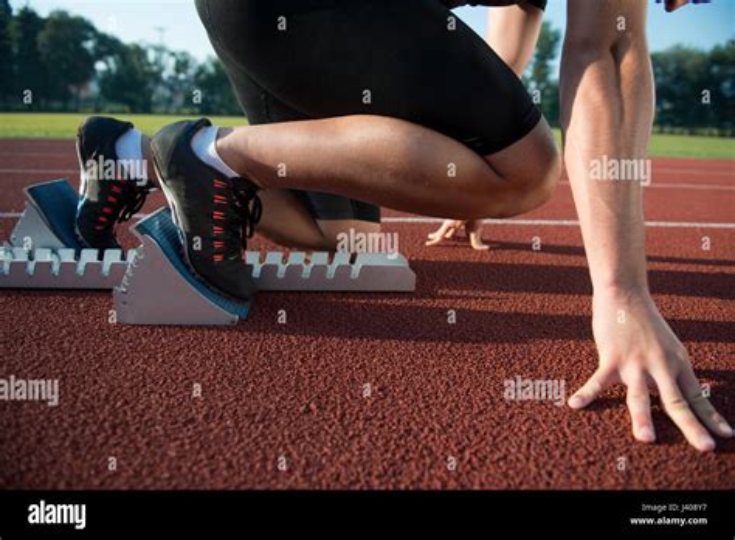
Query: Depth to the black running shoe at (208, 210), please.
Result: 1.30 metres
